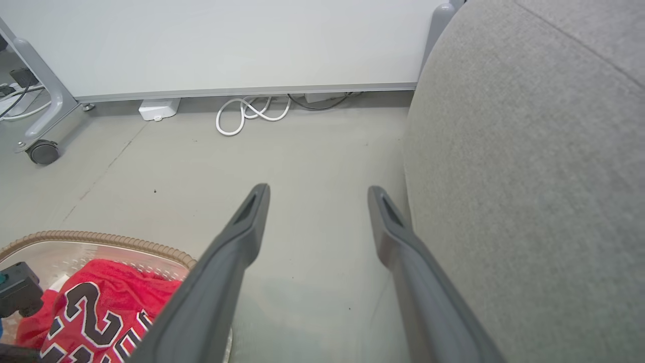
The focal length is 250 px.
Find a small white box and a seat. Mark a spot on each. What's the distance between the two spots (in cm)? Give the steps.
Small white box: pixel (158, 108), depth ≈ 67.2 cm
Seat: pixel (529, 177), depth ≈ 12.0 cm
Difference in the image plane ≈ 58.8 cm
Depth difference = 67.2 - 12.0 = 55.2 cm
Distance = √(difference in the image plane² + depth difference²) = √(58.8² + 55.2²) = 80.7 cm
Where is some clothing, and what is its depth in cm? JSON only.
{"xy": [101, 302], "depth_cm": 27.6}
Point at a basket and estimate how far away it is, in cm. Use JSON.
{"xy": [101, 237], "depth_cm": 26.7}
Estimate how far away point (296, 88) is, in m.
0.61
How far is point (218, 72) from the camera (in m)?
0.58
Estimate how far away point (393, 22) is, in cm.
48.9
